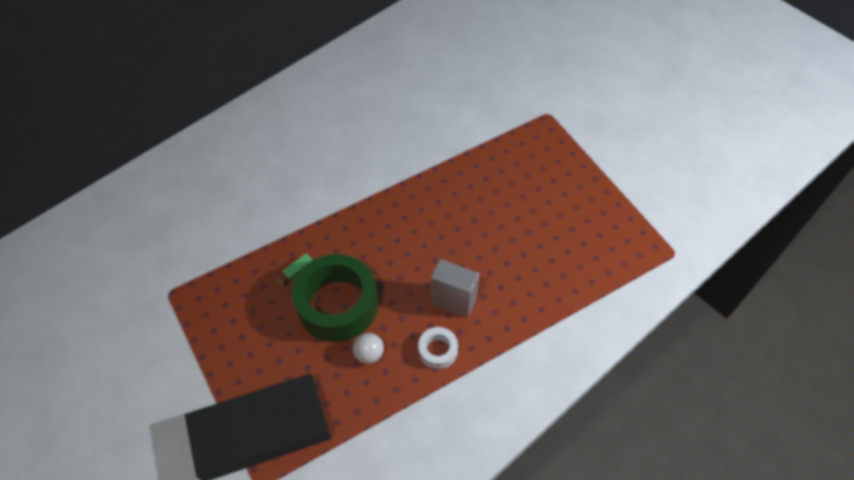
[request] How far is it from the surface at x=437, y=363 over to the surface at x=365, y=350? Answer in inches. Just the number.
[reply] 3.8
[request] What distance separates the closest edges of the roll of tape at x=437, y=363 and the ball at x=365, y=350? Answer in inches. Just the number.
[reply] 1.8
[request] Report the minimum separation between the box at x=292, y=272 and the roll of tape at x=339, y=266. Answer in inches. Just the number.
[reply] 0.7
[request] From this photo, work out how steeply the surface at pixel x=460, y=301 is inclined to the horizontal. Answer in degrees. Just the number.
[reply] 90
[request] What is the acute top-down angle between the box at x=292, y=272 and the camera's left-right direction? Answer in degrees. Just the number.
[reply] 42
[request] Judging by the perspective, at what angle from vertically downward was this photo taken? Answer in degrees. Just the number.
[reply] 33
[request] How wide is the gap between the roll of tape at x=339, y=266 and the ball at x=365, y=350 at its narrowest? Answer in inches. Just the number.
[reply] 0.4
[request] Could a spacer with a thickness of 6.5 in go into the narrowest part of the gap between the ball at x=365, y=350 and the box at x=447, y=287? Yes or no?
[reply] No.
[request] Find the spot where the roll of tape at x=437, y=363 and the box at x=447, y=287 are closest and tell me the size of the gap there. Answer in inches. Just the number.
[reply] 1.4
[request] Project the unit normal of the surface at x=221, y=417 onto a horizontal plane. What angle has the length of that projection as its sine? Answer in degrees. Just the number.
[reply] 0
